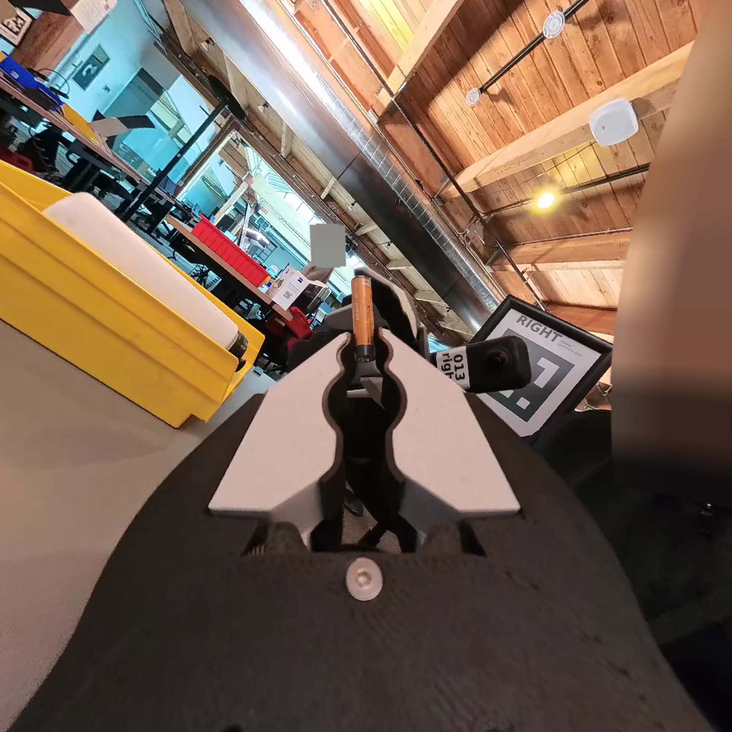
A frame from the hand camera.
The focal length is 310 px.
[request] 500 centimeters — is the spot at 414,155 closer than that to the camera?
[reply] yes
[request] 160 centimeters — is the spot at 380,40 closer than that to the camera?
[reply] no
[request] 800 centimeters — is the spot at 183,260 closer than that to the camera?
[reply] yes
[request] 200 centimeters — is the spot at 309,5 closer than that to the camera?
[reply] no
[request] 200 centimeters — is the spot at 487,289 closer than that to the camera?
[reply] no
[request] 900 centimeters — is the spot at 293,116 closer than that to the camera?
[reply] yes
